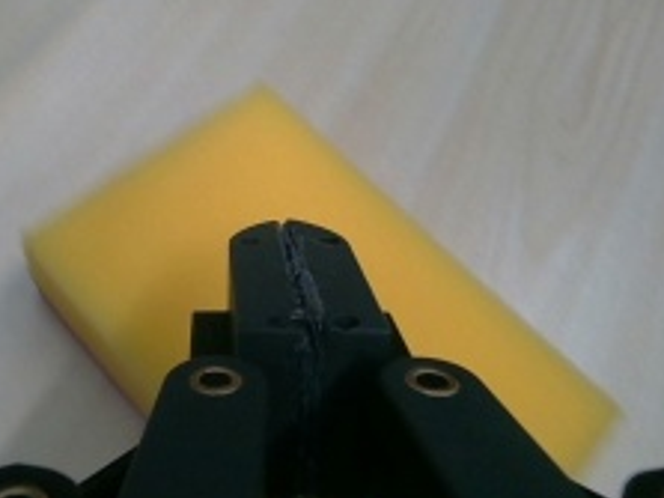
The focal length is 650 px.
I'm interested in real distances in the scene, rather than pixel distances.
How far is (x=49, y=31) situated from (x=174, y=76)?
0.041 m

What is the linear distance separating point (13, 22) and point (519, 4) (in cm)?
17.5

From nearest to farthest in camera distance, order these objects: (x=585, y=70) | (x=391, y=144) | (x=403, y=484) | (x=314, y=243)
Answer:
(x=403, y=484), (x=314, y=243), (x=391, y=144), (x=585, y=70)

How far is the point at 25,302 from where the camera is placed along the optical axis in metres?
0.145

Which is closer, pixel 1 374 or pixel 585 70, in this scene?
pixel 1 374

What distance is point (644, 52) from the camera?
249 millimetres

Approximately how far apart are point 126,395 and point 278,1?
139 millimetres

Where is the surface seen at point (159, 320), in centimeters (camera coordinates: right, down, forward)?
(-3.4, 1.4, 12.5)

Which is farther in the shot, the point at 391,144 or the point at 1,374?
the point at 391,144

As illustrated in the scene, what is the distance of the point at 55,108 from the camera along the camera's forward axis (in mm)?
171

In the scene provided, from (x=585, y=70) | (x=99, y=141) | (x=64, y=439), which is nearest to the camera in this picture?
(x=64, y=439)

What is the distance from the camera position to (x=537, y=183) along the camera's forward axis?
207mm

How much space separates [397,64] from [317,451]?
0.159 m

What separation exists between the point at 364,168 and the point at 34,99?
0.317 ft

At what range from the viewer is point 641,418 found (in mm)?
180

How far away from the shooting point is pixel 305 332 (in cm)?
8.0

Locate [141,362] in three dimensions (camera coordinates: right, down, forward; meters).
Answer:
(-0.035, 0.021, 0.116)

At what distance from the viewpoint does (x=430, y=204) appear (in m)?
0.192

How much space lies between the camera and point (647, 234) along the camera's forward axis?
0.687ft

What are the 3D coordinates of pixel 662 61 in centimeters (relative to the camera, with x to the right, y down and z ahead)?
(11.6, -6.7, 24.9)

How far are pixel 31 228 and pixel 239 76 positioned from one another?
0.258 feet

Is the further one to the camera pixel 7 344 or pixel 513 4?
pixel 513 4

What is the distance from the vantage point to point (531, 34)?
23.8cm
